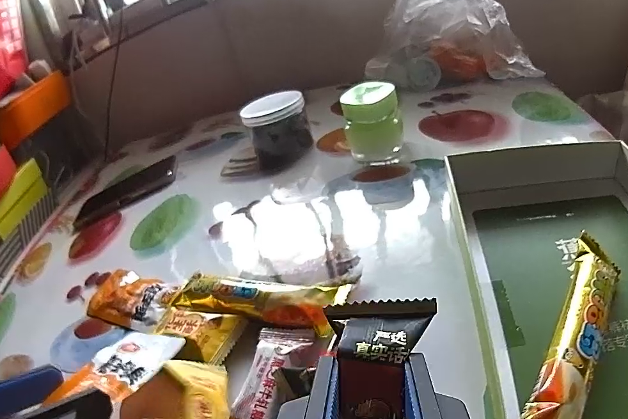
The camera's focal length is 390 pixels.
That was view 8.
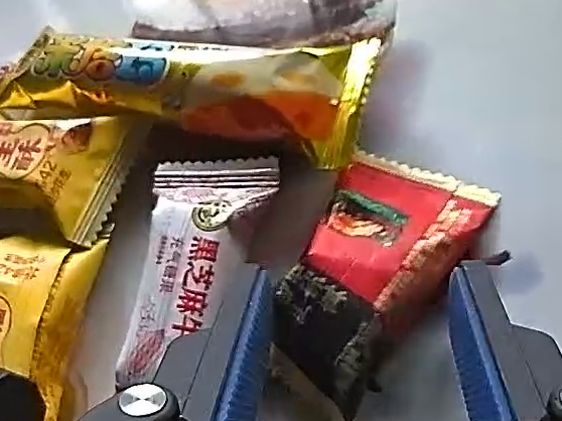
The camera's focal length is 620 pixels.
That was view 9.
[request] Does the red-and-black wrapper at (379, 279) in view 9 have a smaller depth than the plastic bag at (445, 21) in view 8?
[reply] yes
